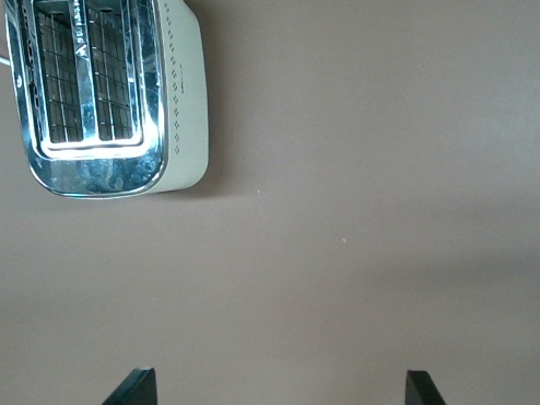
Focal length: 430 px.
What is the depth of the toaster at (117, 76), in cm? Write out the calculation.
Physical span: about 20.7 cm
Edge pixels: (14, 87), (203, 68)
Apparent span = sqrt((203 - 14)^2 + (87 - 68)^2) = 190 px
Depth = focal length * physical span / apparent span = 430 * 20.7 / 190 = 46.8 cm
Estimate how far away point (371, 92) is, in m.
0.575
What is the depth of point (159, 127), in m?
0.427
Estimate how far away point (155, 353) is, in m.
0.643
